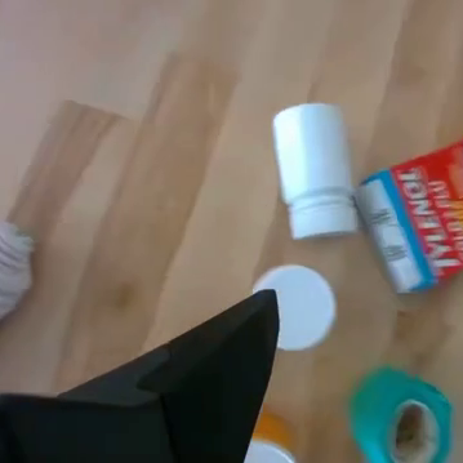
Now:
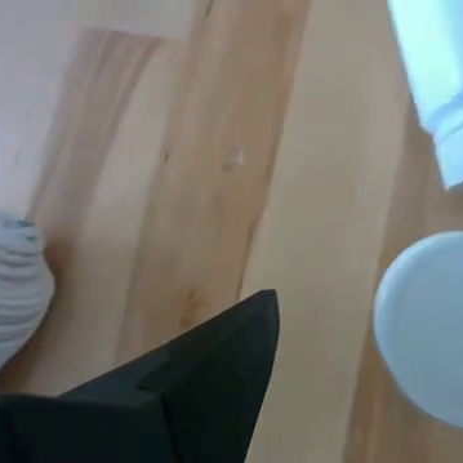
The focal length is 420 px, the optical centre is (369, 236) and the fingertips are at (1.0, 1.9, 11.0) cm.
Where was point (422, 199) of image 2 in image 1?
[282, 241]
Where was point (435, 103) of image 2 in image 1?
[294, 193]
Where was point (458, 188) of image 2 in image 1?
[302, 239]
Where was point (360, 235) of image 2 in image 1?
[243, 259]
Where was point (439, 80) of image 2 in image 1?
[297, 181]
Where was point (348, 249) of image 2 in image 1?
[235, 266]
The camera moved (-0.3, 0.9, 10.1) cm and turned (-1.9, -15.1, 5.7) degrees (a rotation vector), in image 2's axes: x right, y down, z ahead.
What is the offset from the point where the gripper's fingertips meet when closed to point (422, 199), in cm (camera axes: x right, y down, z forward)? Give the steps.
Same point in image 1: (282, 241)
Lens distortion: small, but the parallax is too slight for a reliable depth
Estimated depth ~ 13.8 cm
Right of the camera = (x - centre x) * depth / focal length = (422 - 369) * 13.8 / 420 = 1.7 cm
Down from the camera = (y - centre y) * depth / focal length = (199 - 236) * 13.8 / 420 = -1.2 cm
Offset = (right, down, depth) - fingertips = (1.7, -1.2, 13.8) - (1.0, 1.9, 11.0) = (0.7, -3.1, 2.8) cm
Between the fingers? no
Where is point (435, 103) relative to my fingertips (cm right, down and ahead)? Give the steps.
Same point in image 1: (294, 193)
Lens distortion: small
Without the rotation = (294, 193) rotated by (1.9, 15.1, -5.7) degrees = (401, 182)
Parallax in y = 182 - 103 = 79 px
Pixels from centre = 182 - 236 = -54 px
Depth = (focal length * move down - pixels from centre * move ahead) / parallax = (420 * 0.9 - (-54) * 10.1) / 79 = (378 - (-545.4)) / 79 = 923.4 / 79 = 11.7 cm
Right of the camera = (x - centre x) * depth / focal length = (435 - 369) * 11.7 / 420 = 1.8 cm
Down from the camera = (y - centre y) * depth / focal length = (103 - 236) * 11.7 / 420 = -3.7 cm
Offset = (right, down, depth) - fingertips = (1.8, -3.7, 11.7) - (1.0, 1.9, 11.0) = (0.8, -5.6, 0.7) cm
Between the fingers? no
